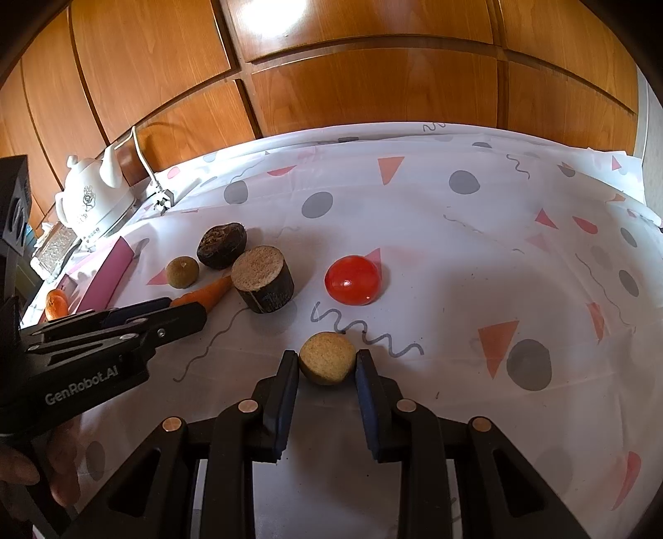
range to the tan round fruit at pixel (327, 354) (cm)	11.0
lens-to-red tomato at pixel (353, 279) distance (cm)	13.6
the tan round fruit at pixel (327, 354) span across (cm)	2.5
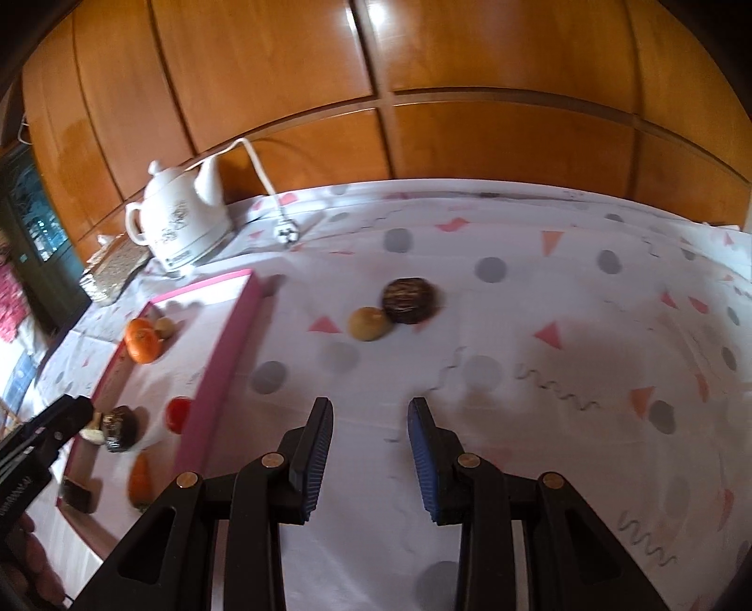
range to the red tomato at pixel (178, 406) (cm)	17.4
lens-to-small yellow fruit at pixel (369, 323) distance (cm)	21.0
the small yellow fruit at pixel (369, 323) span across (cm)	2.9
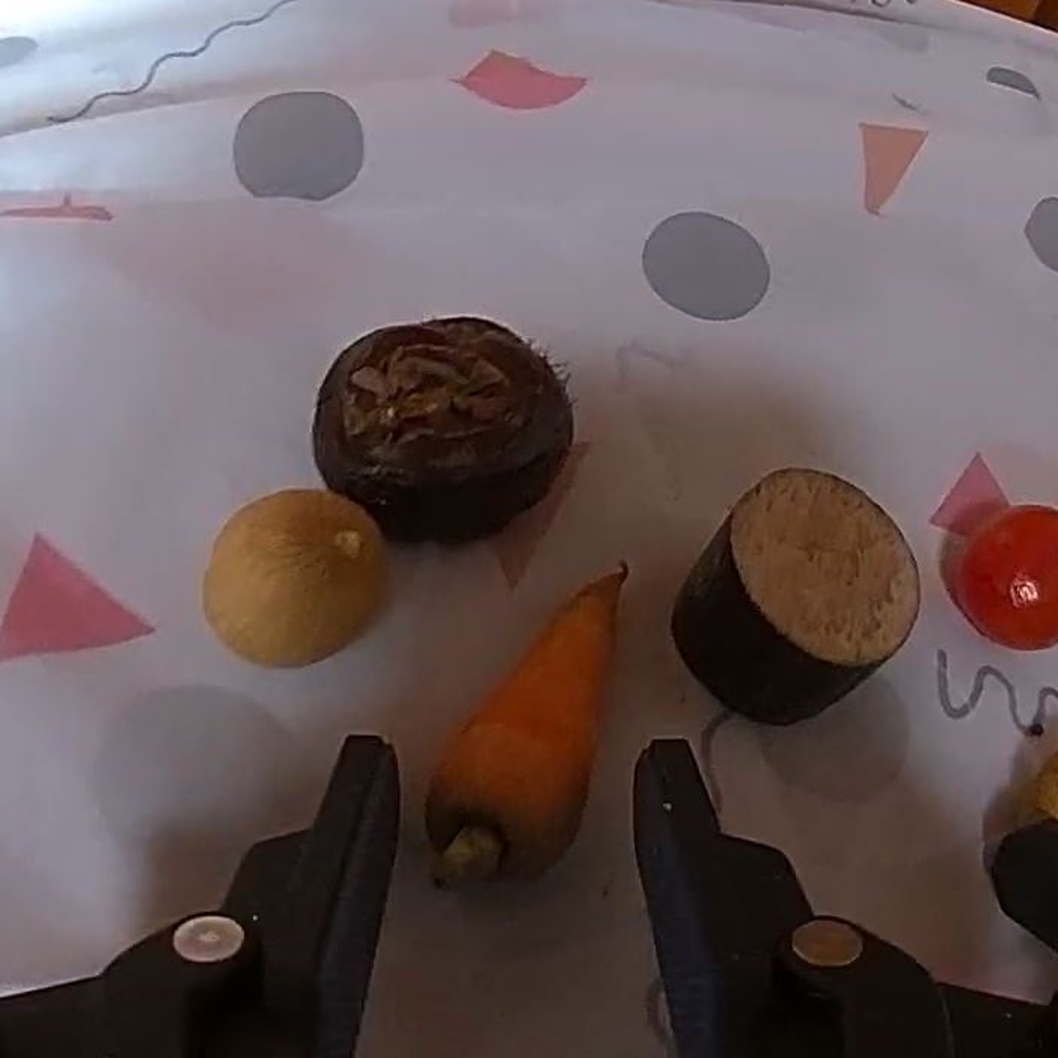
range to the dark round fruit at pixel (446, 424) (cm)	14.6
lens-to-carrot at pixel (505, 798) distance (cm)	11.4
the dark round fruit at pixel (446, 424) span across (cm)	4.3
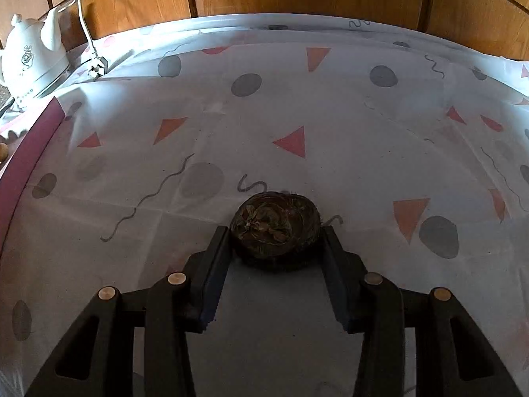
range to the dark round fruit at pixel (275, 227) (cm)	10.6
